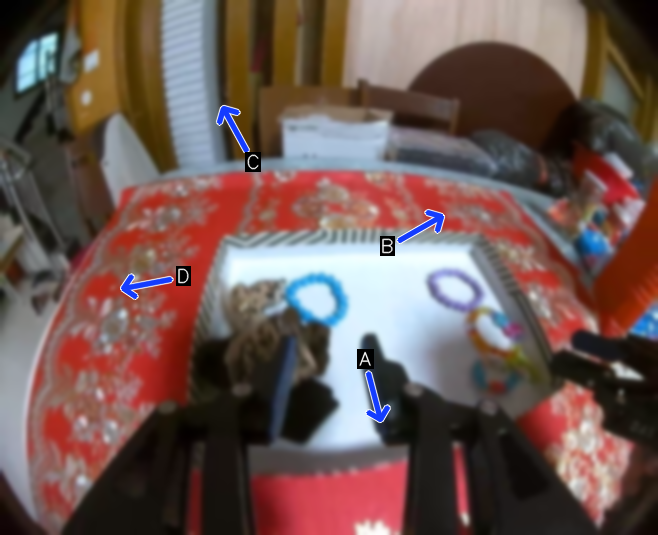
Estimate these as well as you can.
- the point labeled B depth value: 379 millimeters
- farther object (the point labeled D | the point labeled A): the point labeled D
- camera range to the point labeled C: 861 millimeters
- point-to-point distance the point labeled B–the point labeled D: 480 millimeters
